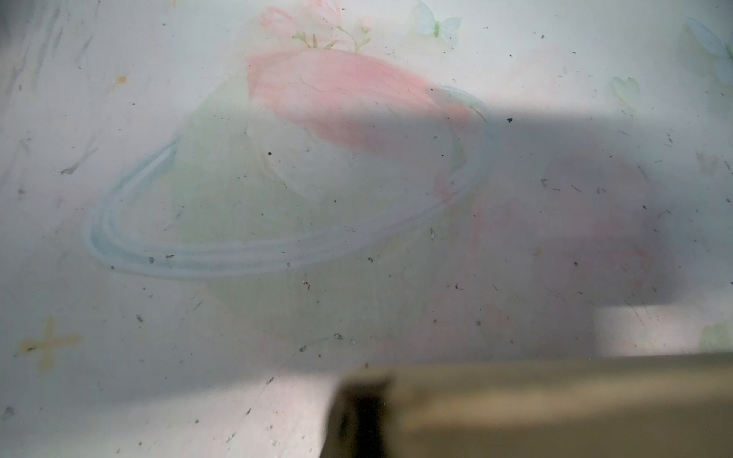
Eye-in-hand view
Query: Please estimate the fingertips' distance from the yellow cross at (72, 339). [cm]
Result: 14.9
